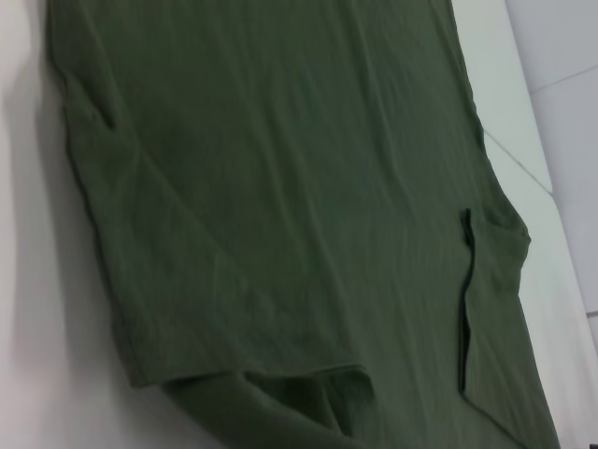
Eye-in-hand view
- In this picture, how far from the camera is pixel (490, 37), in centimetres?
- 82.5 cm
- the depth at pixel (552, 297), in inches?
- 27.9 in
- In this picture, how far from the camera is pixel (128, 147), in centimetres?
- 20.9 cm
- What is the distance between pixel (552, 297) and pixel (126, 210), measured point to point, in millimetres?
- 642 mm
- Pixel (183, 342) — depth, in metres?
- 0.200 m
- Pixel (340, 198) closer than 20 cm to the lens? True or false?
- false
